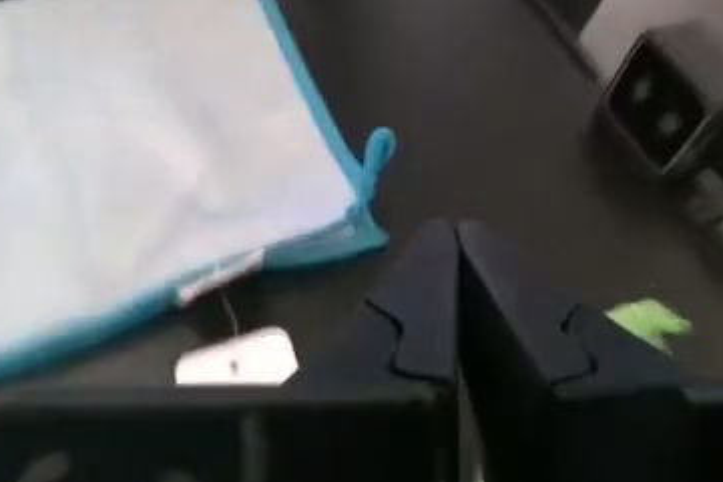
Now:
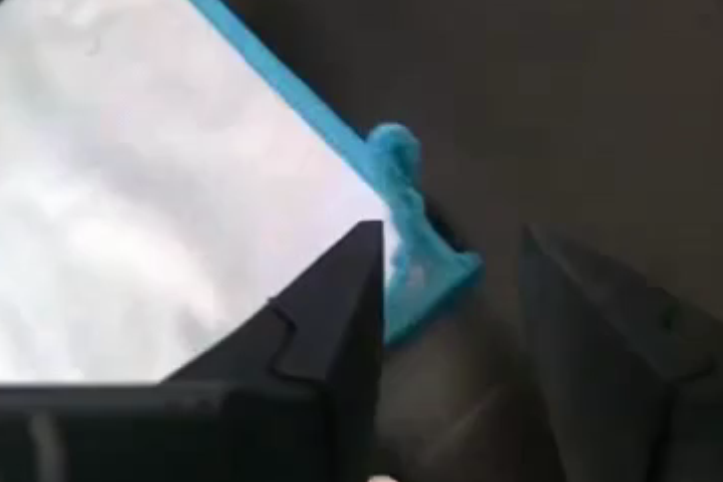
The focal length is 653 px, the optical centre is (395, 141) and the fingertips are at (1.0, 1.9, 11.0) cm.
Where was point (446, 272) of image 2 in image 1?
[368, 237]
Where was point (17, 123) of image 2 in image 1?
[121, 44]
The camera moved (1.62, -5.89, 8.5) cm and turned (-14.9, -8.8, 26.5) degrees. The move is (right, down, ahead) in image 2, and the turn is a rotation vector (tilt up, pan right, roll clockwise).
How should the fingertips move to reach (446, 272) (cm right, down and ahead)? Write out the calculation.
In image 1: (368, 237)
Lens distortion: small
Corrected for the turn = (368, 237) rotated by (14.9, 8.8, -26.5) degrees = (473, 51)
Shift in y = 51 - 272 = -221 px
Pixels from centre = 51 - 141 = -90 px
Depth = (focal length * move down - pixels from centre * move ahead) / shift = (653 * (-5.89) - (-90) * 8.5) / (-221) = (-3846.17 - (-765)) / (-221) = -3081.17 / (-221) = 13.9 cm
Right of the camera = (x - centre x) * depth / focal length = (446 - 395) * 13.9 / 653 = 1.1 cm
Down from the camera = (y - centre y) * depth / focal length = (272 - 141) * 13.9 / 653 = 2.8 cm
From the fingertips = (right, down, depth) - fingertips = (1.1, 2.8, 13.9) - (1.0, 1.9, 11.0) = (0.1, 0.9, 2.9) cm
Is that point where the fingertips would close? no
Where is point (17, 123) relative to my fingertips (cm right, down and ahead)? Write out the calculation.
In image 1: (121, 44)
Lens distortion: small
Corrected for the turn = (121, 44) rotated by (14.9, 8.8, -26.5) degrees = (167, -10)
Shift in x = 167 - 17 = 150 px
Pixels from centre = 167 - 395 = -228 px
Depth = (focal length * move right - pixels from centre * move ahead) / shift = (653 * 1.62 - (-228) * 8.5) / 150 = (1057.86 - (-1938)) / 150 = 2995.86 / 150 = 20.0 cm
Right of the camera = (x - centre x) * depth / focal length = (17 - 395) * 20.0 / 653 = -11.6 cm
Down from the camera = (y - centre y) * depth / focal length = (123 - 141) * 20.0 / 653 = -0.6 cm
From the fingertips = (right, down, depth) - fingertips = (-11.6, -0.6, 20.0) - (1.0, 1.9, 11.0) = (-12.6, -2.5, 9.0) cm
Is that point where the fingertips would close? no
